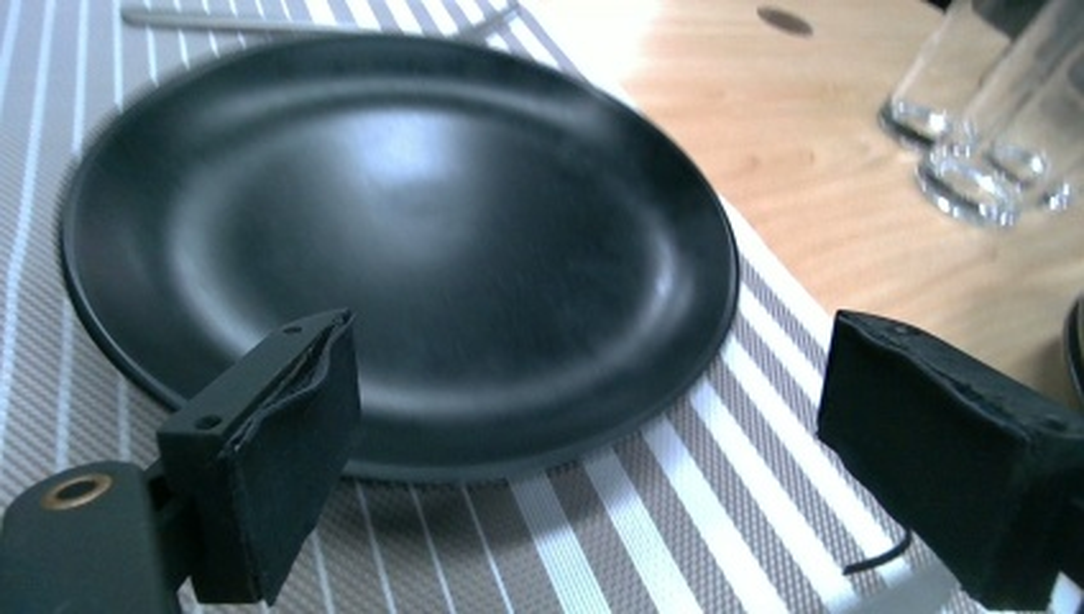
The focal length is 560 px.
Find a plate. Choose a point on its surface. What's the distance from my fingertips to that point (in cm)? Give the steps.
Where the fingertips would meet: pixel (591, 338), depth ≈ 11.2 cm
Plate: pixel (397, 241), depth ≈ 19.4 cm
Ahead = object depth − fingertip depth = 19.4 − 11.2 = 8.2 cm
Right of the fingertips ≈ -6.0 cm
Down from the fingertips ≈ -2.9 cm
Straight-line distance = √(ahead² + right² + down²) = √(8.2² + (-6.0)² + (-2.9)²) = 10.6 cm
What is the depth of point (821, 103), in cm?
36.0
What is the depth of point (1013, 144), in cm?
26.9
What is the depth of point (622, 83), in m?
0.32
